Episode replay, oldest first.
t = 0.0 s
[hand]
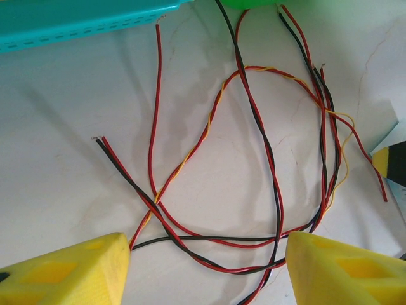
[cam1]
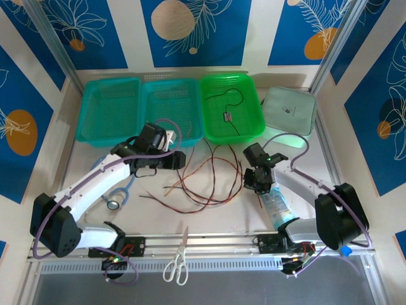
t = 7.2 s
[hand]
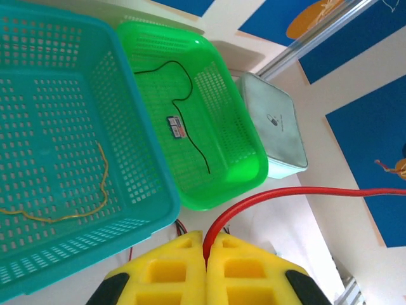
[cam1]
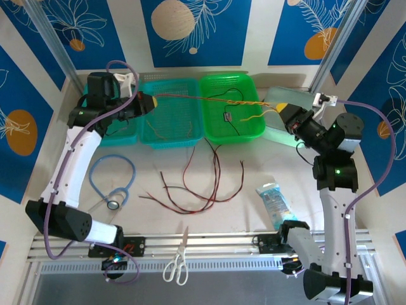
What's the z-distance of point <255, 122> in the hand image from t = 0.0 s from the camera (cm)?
About 28.0 centimeters.
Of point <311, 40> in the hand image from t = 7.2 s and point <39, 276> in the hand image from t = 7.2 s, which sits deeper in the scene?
My answer is point <311, 40> in the hand image from t = 7.2 s.
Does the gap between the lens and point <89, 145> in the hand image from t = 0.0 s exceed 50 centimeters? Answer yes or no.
no
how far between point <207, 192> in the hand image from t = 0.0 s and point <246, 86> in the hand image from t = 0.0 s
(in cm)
Looks like 12.1 centimeters.
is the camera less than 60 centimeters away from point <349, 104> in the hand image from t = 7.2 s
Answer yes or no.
no
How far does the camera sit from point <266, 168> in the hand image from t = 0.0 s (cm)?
Roughly 28.3 centimeters from the viewpoint.
